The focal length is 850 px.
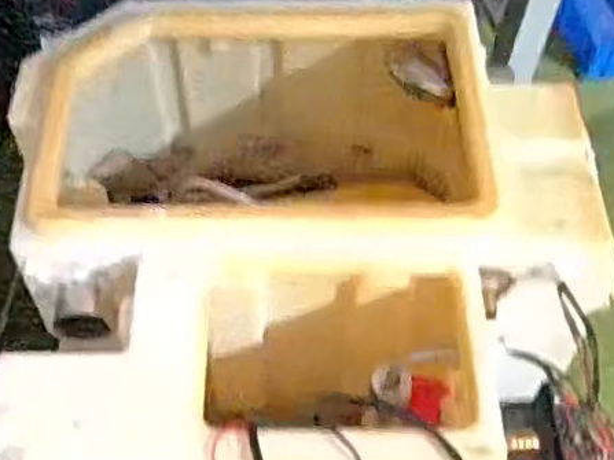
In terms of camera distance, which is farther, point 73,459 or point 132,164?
point 132,164

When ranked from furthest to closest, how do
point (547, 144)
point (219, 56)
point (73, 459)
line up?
point (219, 56)
point (547, 144)
point (73, 459)

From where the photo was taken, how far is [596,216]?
0.553 meters

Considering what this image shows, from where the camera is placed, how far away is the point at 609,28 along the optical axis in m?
1.581

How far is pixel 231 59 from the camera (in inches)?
28.45

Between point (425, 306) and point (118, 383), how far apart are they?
0.666ft

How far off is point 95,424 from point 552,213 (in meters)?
0.304

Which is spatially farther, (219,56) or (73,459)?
(219,56)

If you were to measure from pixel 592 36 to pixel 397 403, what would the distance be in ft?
4.023

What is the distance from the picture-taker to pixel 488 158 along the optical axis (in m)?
0.553

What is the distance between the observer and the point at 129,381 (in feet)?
1.519

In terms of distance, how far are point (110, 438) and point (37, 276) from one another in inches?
5.45

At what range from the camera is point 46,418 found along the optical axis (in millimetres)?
444

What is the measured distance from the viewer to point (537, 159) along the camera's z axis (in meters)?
0.563

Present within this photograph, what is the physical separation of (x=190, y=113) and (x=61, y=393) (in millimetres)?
380

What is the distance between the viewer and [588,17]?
1.603 m

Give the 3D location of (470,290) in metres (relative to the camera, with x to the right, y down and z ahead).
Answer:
(0.099, 0.037, 0.513)

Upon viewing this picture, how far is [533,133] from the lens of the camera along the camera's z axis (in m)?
0.592

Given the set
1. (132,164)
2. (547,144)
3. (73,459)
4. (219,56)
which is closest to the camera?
(73,459)

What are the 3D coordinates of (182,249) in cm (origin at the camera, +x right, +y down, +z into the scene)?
(-7.8, 1.3, 52.9)

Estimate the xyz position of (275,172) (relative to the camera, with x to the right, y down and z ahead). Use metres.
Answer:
(-0.031, -0.054, 0.825)

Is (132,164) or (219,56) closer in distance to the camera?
(219,56)

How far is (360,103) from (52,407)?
1.466 feet
